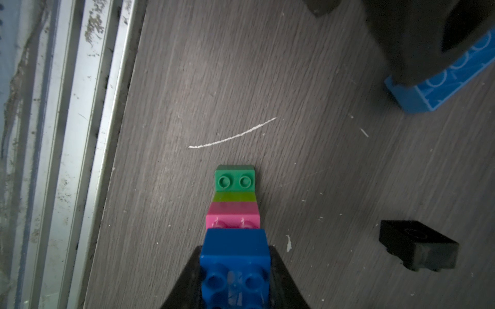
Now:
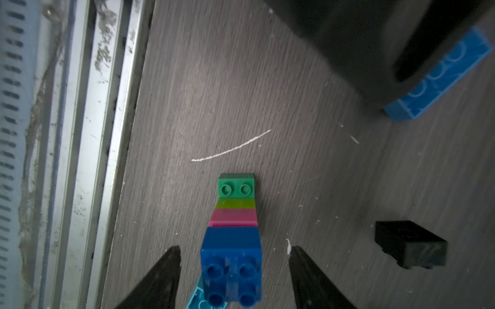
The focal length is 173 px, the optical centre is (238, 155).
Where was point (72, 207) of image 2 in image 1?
[56, 192]
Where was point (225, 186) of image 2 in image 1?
[223, 178]
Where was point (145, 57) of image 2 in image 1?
[141, 30]
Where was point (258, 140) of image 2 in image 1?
[262, 128]
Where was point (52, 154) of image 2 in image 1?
[34, 133]
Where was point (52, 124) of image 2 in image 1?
[34, 100]
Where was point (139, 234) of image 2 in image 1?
[128, 224]
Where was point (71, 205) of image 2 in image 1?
[55, 190]
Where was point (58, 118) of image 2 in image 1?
[41, 93]
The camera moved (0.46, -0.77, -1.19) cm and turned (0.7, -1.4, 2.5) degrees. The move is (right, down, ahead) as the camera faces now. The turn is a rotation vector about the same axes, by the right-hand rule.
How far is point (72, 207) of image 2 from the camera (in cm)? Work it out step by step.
In image 1: (56, 192)
Lens distortion: small
With the camera's turn undone = (56, 192) rotated by (-0.7, 1.4, -2.5) degrees = (66, 201)
Shift in x = 66 - 72 = -6 px, too small to triangulate
Estimated depth: about 18.2 cm
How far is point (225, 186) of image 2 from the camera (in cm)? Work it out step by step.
In image 1: (223, 178)
Lens distortion: small
With the camera's turn undone = (223, 178) rotated by (-0.7, 1.4, -2.5) degrees = (228, 181)
Shift in y = 181 - 186 = -5 px, too small to triangulate
Estimated depth: about 14.7 cm
